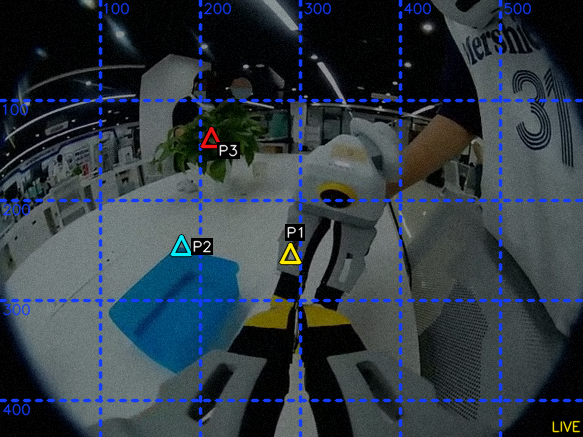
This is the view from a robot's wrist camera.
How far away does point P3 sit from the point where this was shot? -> 489 mm.
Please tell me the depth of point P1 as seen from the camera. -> 173 mm.
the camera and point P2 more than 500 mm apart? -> No.
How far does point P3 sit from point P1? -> 481 mm.
